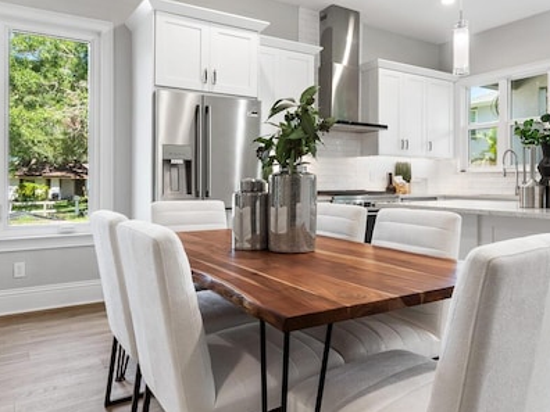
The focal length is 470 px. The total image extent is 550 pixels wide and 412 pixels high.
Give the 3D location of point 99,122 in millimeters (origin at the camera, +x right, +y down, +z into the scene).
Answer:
(-1439, -701, 4004)

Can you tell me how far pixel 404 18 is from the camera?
16.6 feet

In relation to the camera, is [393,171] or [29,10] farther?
[393,171]

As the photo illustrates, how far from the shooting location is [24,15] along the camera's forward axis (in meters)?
3.64

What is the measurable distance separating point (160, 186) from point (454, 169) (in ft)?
12.7

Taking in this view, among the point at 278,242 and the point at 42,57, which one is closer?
the point at 278,242

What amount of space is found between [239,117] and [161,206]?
1.48 metres

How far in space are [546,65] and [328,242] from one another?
4046mm

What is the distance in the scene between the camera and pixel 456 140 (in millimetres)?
5765

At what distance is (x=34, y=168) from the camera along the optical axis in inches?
153

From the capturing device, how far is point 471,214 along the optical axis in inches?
107

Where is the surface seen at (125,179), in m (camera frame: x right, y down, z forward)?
(-1.25, -0.23, 4.10)

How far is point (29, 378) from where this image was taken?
2572 mm

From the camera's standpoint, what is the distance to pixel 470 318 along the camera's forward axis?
790mm

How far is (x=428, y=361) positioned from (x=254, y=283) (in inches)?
22.4

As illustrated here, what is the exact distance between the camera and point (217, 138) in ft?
12.6

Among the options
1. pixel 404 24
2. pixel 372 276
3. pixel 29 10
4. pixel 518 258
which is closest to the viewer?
pixel 518 258

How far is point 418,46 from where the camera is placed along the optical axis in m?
5.79

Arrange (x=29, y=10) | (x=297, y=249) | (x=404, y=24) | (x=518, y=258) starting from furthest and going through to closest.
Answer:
(x=404, y=24) → (x=29, y=10) → (x=297, y=249) → (x=518, y=258)

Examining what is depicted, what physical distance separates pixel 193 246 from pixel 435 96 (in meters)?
4.50

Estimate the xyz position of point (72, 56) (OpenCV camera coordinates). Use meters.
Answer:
(-1.64, -1.24, 3.96)

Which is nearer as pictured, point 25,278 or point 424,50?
point 25,278

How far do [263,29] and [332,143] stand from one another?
1.56m
